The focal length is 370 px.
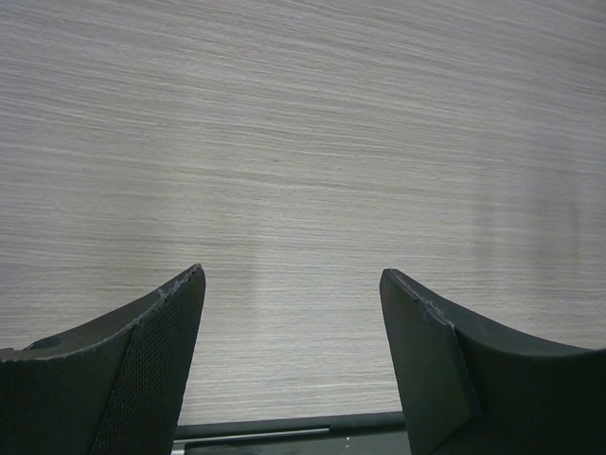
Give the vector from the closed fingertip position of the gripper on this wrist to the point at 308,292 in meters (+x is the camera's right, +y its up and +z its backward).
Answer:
(0.008, -0.043, -0.215)

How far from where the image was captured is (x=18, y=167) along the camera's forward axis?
1.003 ft

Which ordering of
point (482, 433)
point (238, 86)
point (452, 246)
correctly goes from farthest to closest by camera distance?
point (452, 246) > point (238, 86) > point (482, 433)

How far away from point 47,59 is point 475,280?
0.475 metres

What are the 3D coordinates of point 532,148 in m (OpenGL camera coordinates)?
(0.286, 0.101, -0.459)

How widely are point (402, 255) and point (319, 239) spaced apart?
3.73 inches

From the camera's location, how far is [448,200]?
1.373ft

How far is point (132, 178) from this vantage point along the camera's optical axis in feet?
1.080

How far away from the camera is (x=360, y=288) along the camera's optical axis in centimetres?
38.0

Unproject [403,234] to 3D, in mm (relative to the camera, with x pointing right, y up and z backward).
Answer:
(107, -5, -399)

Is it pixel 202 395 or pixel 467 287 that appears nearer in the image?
pixel 202 395

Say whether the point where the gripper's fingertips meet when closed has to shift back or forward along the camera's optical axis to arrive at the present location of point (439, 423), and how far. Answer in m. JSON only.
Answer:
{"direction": "back", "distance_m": 0.059}

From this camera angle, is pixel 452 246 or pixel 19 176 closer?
pixel 19 176

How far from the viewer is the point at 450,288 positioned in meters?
0.409

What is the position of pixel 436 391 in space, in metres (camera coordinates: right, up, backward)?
(0.033, -0.040, -0.092)

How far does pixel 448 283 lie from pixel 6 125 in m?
0.445

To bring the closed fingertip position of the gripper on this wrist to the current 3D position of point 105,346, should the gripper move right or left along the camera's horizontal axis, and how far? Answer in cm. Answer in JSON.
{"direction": "left", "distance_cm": 3.6}

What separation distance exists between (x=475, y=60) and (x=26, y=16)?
466mm

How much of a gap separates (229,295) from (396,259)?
176mm

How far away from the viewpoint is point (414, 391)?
0.358 ft

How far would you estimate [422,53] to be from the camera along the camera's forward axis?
42.6 centimetres

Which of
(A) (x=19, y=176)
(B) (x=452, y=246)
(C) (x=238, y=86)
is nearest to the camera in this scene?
(A) (x=19, y=176)

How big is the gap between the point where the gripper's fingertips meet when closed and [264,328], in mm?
217

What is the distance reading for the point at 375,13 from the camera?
413 mm

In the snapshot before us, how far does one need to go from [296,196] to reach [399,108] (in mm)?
157

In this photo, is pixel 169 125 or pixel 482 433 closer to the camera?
pixel 482 433

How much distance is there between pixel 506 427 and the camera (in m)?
0.066
